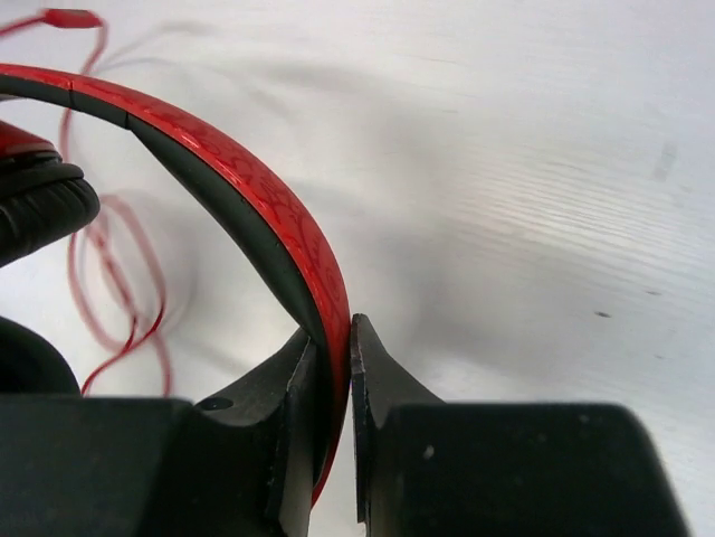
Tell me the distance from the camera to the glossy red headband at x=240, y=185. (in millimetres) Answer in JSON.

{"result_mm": 106}

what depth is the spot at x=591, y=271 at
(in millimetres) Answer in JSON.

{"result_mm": 200}

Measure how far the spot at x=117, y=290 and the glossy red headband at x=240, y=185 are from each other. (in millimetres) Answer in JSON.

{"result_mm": 257}

